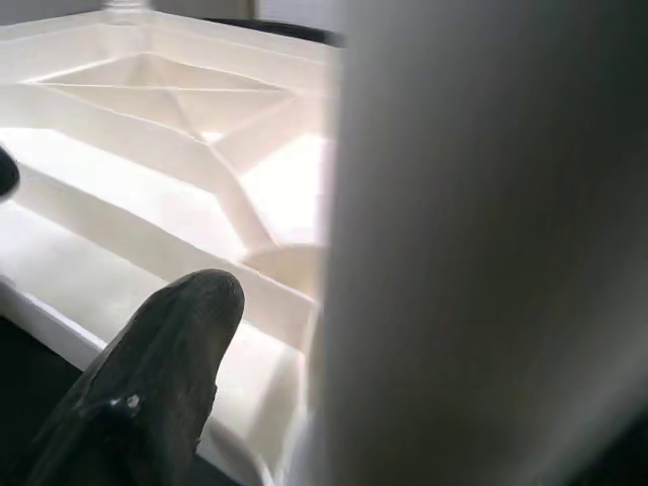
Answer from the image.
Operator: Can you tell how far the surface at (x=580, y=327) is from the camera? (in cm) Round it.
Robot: 7
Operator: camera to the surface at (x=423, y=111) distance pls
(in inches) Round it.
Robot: 4
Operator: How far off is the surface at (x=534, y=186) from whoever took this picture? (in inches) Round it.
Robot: 3
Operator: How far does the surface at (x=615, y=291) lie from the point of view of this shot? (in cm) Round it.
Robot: 6
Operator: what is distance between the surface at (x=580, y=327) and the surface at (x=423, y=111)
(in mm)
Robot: 55
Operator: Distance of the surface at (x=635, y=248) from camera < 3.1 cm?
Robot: No.
